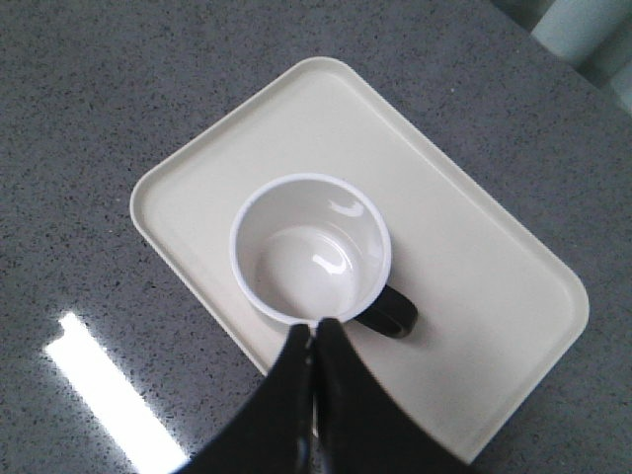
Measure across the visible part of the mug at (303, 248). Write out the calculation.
Actual span ~ 9.3 cm
Edges: (230, 240), (390, 259)
Span in the image = sqrt((390 - 230)**2 + (259 - 240)**2) = 161 px
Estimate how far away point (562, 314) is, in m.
0.365
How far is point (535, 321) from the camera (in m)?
0.364
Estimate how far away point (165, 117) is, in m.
0.405
